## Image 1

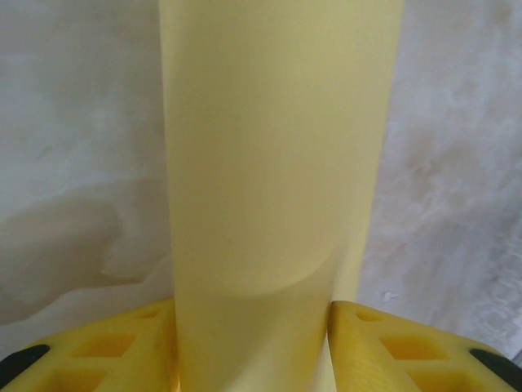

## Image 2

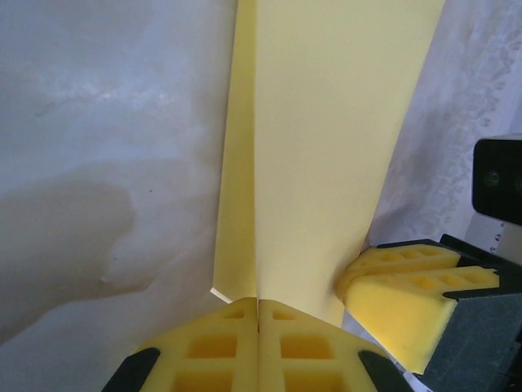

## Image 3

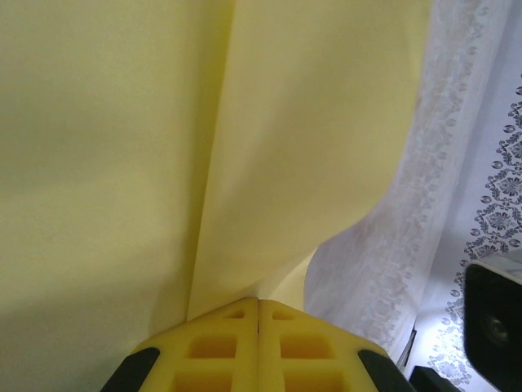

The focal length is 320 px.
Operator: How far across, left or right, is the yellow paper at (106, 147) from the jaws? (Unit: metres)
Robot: left by 0.024 m
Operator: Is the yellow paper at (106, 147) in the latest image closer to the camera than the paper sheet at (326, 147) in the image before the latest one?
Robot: yes
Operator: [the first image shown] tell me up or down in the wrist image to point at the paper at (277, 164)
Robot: up
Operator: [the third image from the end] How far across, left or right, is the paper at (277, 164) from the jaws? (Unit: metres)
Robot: right by 0.004 m
